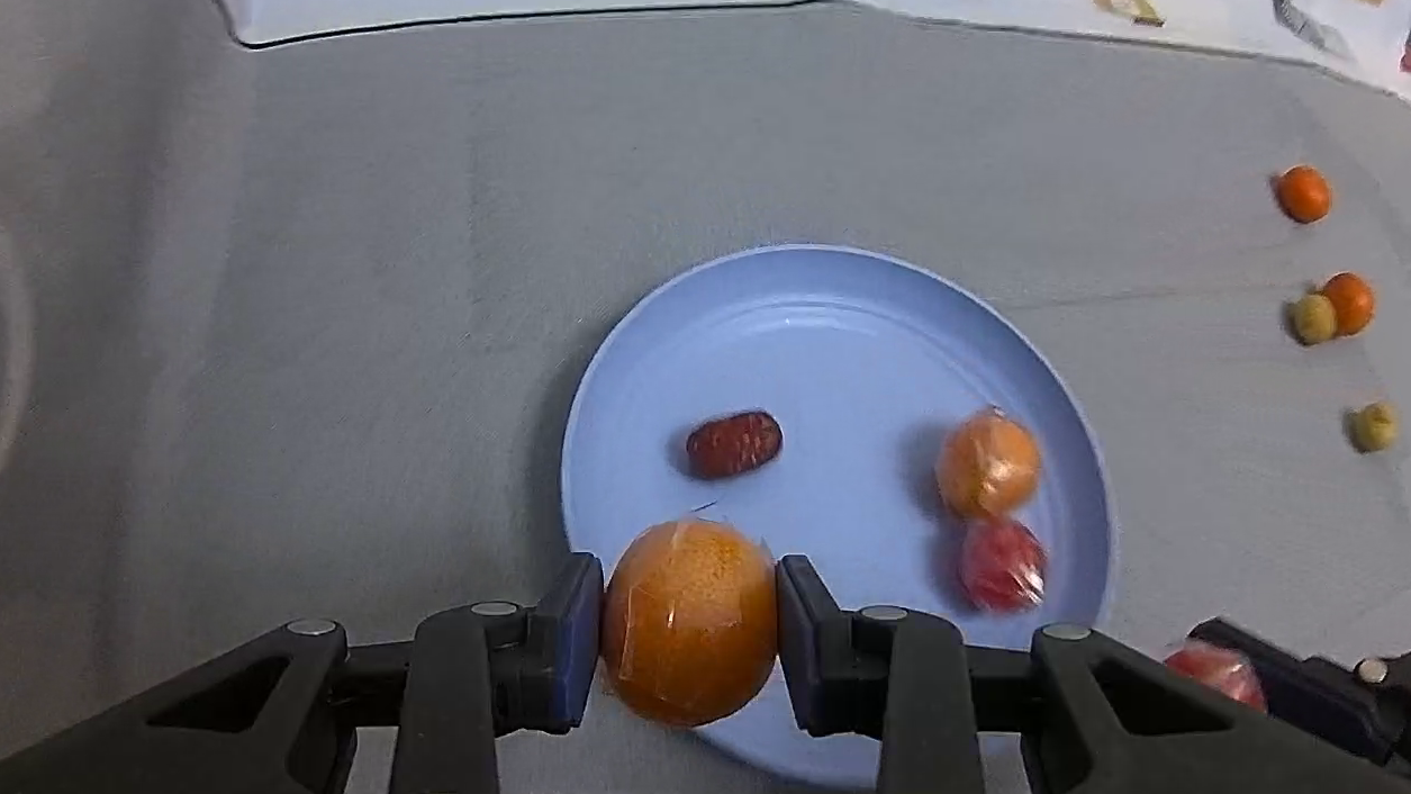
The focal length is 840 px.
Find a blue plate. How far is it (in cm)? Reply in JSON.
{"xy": [858, 349], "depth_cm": 31.6}
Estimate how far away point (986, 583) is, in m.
0.261
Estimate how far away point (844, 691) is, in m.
0.097
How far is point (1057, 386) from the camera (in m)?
0.301
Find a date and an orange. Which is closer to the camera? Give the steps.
Date: at (732, 445), depth: about 27.7 cm
Orange: at (689, 643), depth: about 12.7 cm
Depths: 12.7 < 27.7
Closer: orange
